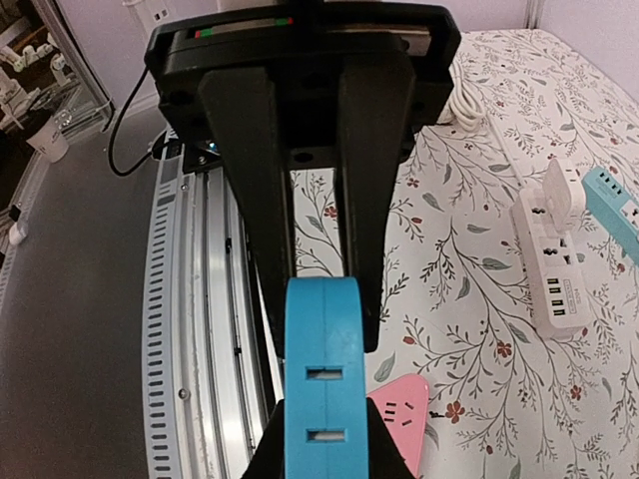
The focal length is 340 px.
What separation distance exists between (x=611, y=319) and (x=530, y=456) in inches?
6.49

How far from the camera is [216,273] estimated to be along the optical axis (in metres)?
0.363

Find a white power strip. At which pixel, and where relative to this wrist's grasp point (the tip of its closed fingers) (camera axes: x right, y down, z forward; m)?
(554, 264), offset (0.222, -0.027, 0.179)

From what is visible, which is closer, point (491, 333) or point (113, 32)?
point (491, 333)

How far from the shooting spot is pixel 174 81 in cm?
8.9

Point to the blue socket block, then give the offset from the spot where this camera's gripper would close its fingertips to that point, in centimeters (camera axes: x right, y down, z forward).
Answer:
(324, 399), offset (0.0, -2.1, -3.2)

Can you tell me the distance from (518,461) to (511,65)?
2.033 ft

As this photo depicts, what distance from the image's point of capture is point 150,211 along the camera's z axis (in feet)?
1.427

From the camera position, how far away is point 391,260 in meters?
0.339

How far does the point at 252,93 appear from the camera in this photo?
82 millimetres

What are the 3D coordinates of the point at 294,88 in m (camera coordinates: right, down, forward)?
(-0.008, -0.044, 0.094)

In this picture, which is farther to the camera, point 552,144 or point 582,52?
point 582,52

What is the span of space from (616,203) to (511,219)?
0.142 m

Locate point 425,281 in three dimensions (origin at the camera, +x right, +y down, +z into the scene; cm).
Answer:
(10.2, 4.3, 32.1)

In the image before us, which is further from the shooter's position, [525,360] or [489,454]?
[525,360]

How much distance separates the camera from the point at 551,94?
0.453 meters

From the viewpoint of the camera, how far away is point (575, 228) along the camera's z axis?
0.320m

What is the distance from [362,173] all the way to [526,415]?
11.15 inches

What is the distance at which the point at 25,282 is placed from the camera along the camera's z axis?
40.9cm
